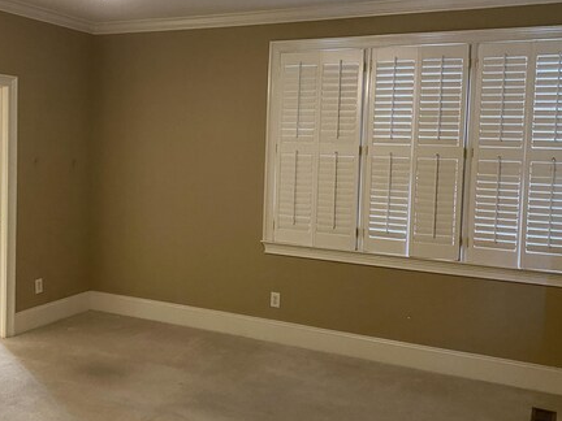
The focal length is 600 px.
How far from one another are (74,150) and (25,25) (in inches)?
43.2

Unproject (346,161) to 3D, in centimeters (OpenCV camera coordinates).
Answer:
(46, -35, 427)

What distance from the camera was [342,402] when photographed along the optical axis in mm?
3615

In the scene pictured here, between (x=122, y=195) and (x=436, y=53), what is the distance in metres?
2.77

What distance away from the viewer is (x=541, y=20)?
3.72 m

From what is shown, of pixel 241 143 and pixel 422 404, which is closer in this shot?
pixel 422 404

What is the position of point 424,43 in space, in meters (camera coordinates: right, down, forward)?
(0.95, -1.11, 3.99)

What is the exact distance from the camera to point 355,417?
3.42m

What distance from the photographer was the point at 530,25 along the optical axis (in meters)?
3.75

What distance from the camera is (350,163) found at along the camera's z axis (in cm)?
426

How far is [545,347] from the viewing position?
3.90m

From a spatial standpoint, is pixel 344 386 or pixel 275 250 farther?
pixel 275 250

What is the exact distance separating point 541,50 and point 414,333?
2003 millimetres

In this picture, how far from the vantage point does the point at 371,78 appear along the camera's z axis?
415 cm

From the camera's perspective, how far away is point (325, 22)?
4270 millimetres

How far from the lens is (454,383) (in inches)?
157

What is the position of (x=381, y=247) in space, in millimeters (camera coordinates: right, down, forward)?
(695, 254, 4229)

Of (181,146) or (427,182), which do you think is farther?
(181,146)

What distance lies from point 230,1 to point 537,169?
2267 millimetres

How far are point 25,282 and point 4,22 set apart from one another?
196 centimetres

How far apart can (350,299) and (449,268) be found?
73 centimetres
